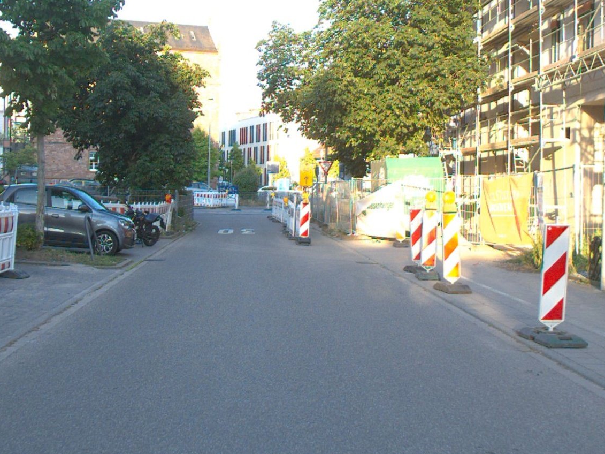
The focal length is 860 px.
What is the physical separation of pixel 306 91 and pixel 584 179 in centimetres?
1021

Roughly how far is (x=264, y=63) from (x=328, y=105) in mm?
4591

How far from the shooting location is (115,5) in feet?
57.7

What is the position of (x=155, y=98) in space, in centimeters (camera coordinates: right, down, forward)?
(-548, -458, 3191)

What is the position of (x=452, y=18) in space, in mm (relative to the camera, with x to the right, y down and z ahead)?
(5576, -7388, 32094)

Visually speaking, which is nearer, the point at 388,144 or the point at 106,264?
the point at 106,264

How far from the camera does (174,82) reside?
34.7 m

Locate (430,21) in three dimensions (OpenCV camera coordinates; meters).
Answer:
(4.57, -7.02, 30.93)

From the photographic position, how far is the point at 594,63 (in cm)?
2587

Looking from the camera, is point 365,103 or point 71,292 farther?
point 365,103

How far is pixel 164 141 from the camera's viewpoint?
32.2 m

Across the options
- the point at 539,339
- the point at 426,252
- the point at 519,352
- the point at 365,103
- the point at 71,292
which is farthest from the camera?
the point at 365,103

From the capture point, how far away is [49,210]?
1992cm

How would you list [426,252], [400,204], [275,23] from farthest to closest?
[275,23] > [400,204] > [426,252]

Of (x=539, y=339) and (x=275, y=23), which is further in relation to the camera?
(x=275, y=23)

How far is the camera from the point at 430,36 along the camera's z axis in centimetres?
3078

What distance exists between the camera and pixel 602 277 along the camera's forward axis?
49.5 feet

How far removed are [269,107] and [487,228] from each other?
1251cm

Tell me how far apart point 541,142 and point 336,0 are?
10011 millimetres

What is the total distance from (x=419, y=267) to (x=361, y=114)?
44.1 ft

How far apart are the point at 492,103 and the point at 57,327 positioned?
2953cm

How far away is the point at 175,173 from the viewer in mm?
32302

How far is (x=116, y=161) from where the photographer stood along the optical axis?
33984 millimetres
